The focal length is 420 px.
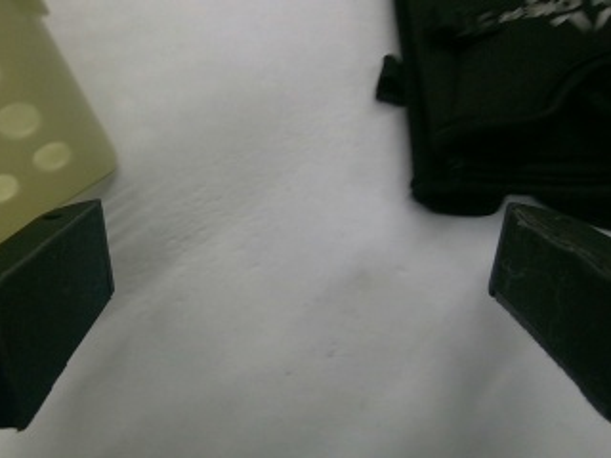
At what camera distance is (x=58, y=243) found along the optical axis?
0.223ft

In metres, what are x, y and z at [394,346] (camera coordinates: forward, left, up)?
(0.111, -0.023, -0.031)

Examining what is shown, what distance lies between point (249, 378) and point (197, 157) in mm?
69

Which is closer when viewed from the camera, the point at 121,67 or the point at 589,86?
the point at 589,86

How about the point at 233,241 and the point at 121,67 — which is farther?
the point at 121,67

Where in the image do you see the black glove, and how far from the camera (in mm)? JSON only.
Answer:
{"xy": [541, 98], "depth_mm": 107}

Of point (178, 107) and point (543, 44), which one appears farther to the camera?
point (178, 107)

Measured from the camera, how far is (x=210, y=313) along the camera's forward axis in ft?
0.365

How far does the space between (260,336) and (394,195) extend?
59mm

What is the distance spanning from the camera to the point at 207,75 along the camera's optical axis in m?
0.145

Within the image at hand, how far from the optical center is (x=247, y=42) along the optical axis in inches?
5.97

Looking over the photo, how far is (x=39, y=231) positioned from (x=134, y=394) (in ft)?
0.175

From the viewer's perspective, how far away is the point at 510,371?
11.0 centimetres

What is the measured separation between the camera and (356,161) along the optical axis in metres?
0.134

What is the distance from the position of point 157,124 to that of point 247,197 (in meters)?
0.041

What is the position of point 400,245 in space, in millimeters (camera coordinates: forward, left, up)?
(123, -27, -5)

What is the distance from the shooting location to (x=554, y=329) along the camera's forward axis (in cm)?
7.5

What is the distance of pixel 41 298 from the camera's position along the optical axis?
64mm
